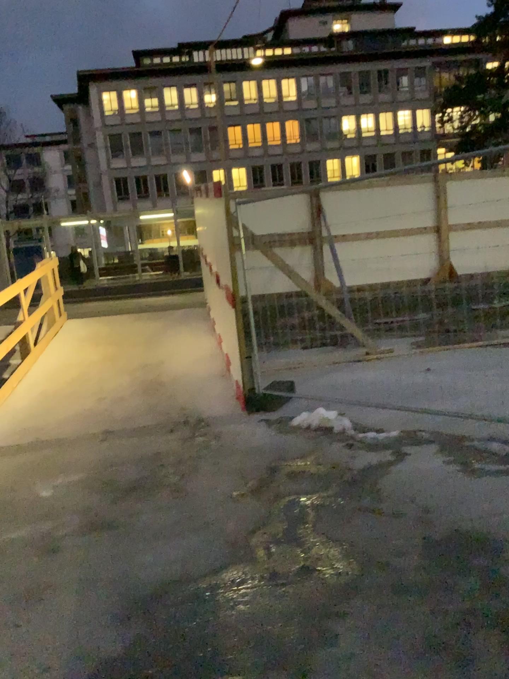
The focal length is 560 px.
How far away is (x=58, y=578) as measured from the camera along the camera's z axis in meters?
2.76

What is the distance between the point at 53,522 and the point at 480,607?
2.40m

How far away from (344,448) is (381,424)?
525 mm

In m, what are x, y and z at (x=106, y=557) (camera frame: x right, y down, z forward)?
(-0.77, 1.17, 2.92)

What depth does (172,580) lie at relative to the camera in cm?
266

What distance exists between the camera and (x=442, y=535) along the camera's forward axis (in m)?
2.79

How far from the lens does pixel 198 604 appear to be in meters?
2.46

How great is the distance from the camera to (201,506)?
3418 mm

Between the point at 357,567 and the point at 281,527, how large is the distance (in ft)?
1.86

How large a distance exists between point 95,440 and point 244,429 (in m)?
1.29

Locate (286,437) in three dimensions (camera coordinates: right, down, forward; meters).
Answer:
(0.26, 0.84, 4.49)

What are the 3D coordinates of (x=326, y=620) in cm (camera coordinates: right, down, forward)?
(29, 116, 226)

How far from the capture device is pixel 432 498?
3.19 m

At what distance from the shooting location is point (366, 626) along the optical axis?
2.20 m

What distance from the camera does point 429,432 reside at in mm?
4227

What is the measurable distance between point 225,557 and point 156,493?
99 centimetres

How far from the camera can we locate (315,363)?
16.3 ft
